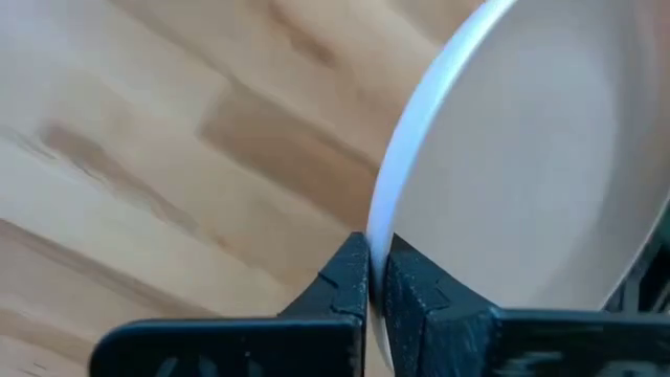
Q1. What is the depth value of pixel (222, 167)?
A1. 195 mm

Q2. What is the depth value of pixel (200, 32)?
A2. 182 mm

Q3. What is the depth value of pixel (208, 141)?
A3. 191 mm

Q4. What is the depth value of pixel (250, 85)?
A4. 192 mm

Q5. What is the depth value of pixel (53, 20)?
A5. 165 mm

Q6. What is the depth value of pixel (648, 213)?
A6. 183 mm

